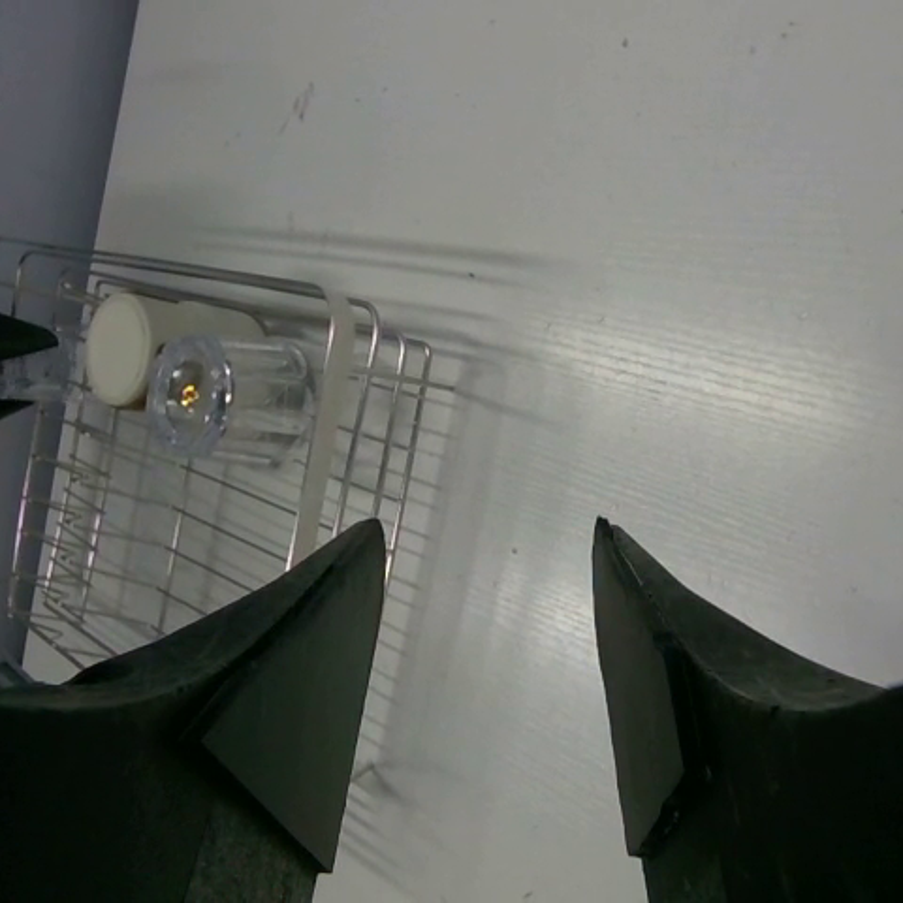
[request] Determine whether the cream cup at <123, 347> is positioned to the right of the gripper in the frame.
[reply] no
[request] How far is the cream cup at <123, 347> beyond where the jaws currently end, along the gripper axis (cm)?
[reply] Around 22.4 cm to go.
